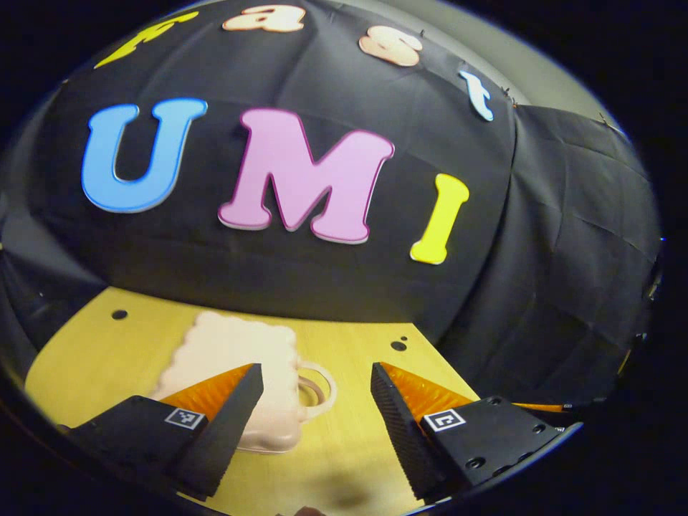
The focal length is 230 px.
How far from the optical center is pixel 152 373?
0.294 m

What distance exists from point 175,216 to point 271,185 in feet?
0.739

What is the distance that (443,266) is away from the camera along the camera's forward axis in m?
0.715

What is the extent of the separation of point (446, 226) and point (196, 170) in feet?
2.189

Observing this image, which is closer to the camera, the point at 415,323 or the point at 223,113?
the point at 223,113

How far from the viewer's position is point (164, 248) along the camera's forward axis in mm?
409

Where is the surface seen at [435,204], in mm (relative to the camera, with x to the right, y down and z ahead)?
(256, -167, 586)

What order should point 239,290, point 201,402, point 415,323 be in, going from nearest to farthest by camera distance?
point 201,402 < point 239,290 < point 415,323

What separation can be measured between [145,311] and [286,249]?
468 mm

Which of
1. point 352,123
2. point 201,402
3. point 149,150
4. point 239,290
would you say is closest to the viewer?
point 201,402

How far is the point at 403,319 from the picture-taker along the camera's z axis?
31.25 inches

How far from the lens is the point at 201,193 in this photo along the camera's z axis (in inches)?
15.12

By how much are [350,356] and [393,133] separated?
2.186ft

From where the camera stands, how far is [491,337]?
74.8 centimetres

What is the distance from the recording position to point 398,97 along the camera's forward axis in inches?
17.62

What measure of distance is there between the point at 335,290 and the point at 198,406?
55.9 cm

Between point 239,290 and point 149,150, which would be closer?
point 149,150

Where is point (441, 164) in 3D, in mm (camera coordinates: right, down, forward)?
(278, -293, 549)

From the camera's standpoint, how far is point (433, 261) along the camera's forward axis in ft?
2.227

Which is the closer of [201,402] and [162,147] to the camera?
[201,402]

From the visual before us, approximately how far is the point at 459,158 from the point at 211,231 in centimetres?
69.9

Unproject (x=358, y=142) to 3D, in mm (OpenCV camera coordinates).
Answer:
(40, -296, 457)

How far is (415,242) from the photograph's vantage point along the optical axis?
0.621m
